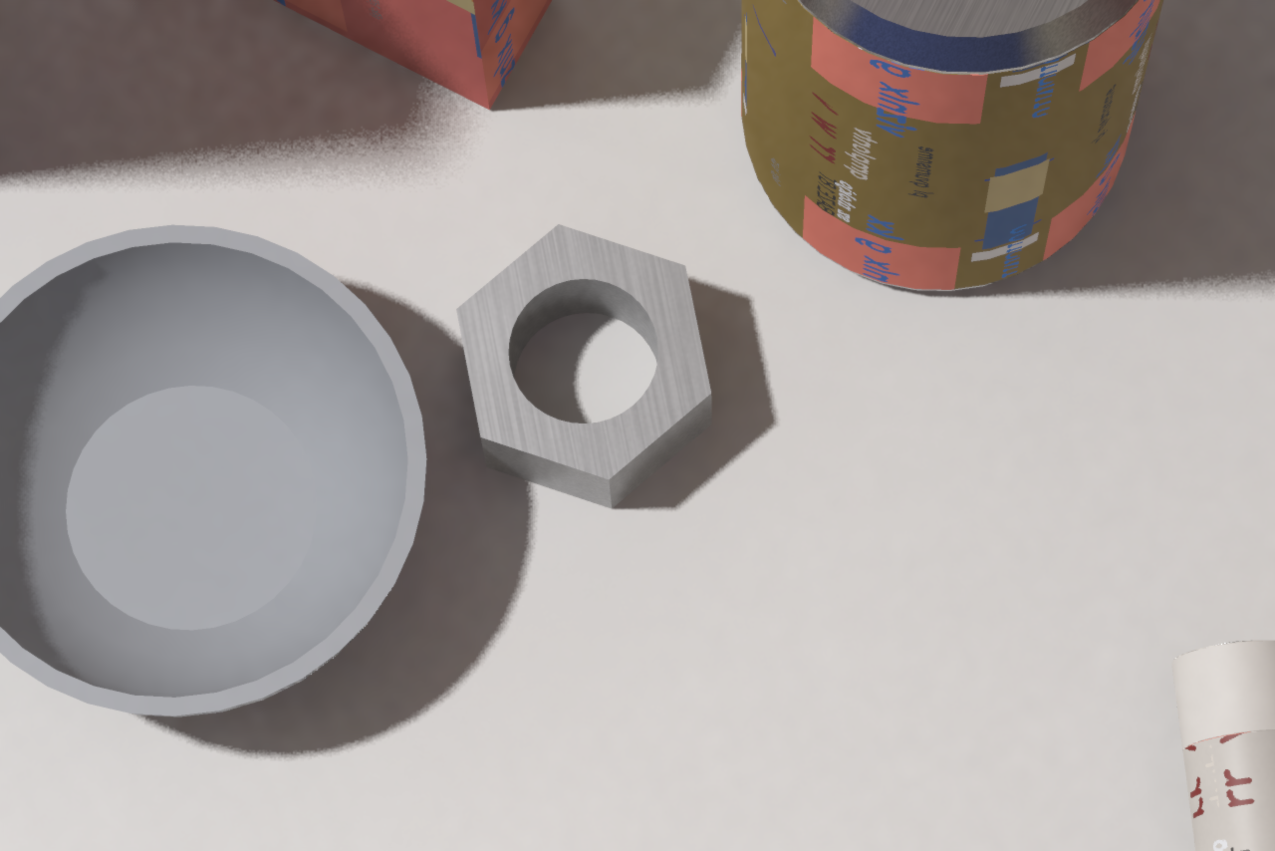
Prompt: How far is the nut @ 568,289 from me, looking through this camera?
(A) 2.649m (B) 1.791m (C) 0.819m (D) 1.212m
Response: C

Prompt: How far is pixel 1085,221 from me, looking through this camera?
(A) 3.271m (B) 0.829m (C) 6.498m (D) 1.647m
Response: B

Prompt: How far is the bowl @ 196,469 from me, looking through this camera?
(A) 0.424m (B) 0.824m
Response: B

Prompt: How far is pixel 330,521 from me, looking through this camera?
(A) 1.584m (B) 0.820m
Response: B

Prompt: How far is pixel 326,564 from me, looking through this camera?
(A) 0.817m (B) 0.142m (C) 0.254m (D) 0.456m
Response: A

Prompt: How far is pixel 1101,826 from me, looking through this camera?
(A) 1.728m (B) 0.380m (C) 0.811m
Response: C

